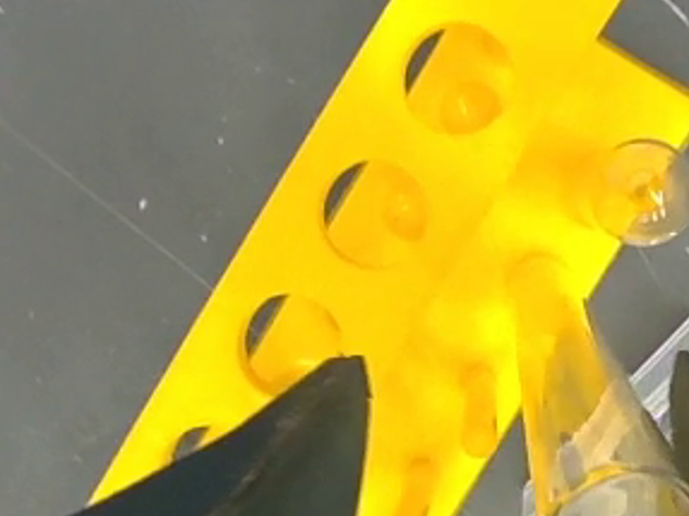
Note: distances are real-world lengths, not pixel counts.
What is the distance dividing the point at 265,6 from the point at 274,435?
198 mm

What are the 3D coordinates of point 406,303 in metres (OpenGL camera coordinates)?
(0.013, -0.009, -0.189)

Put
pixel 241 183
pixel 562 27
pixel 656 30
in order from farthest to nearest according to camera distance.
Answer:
pixel 241 183 → pixel 656 30 → pixel 562 27

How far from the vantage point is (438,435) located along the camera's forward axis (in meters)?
0.268

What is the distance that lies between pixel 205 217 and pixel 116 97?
0.044m

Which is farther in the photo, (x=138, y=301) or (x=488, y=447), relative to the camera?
(x=138, y=301)

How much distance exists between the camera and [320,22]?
28.1 cm

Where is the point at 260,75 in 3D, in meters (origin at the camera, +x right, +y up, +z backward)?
(-0.024, 0.054, -0.285)

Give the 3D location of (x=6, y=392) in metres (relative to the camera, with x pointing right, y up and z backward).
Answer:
(-0.101, -0.041, -0.305)

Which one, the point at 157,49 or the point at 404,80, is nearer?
the point at 404,80

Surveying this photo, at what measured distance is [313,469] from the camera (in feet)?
0.386

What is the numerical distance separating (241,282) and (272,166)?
9.6 centimetres

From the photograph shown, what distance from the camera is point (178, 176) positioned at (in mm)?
291

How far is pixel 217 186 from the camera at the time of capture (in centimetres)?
28.9

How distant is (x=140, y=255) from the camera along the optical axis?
11.61 inches

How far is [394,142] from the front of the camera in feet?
0.614

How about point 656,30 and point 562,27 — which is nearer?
point 562,27

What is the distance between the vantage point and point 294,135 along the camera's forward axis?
28.4 cm

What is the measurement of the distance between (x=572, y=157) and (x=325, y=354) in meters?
0.101

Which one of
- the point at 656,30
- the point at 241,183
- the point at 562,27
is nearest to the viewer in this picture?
the point at 562,27

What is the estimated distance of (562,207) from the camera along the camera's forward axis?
256 mm

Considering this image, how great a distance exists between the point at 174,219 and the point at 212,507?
208 millimetres

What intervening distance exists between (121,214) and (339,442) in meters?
0.179
